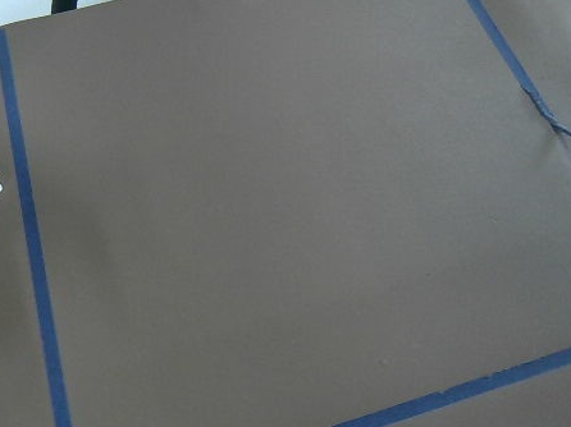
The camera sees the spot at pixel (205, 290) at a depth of 0.406 meters.
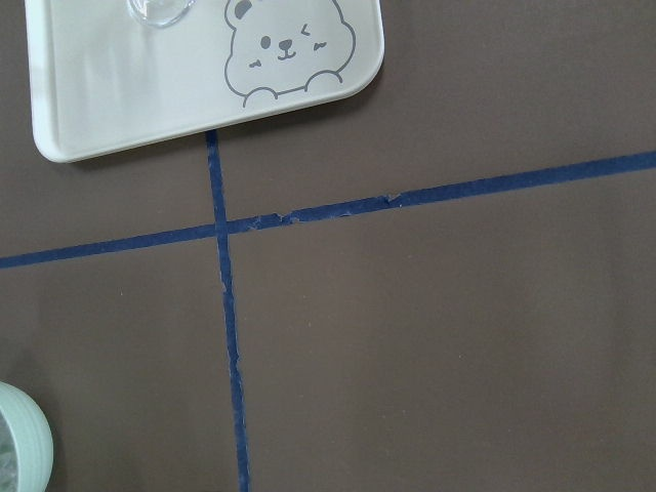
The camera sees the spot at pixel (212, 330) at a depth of 0.364 meters.
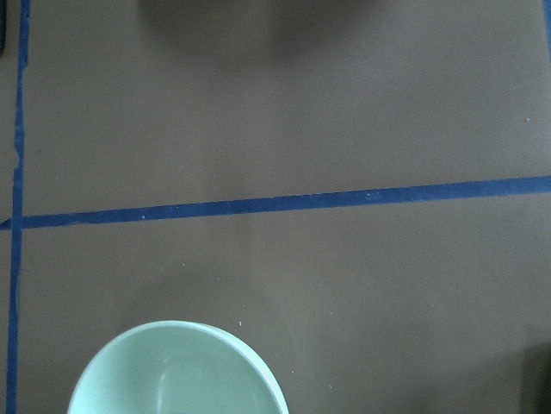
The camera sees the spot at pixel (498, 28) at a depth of 0.257 meters.
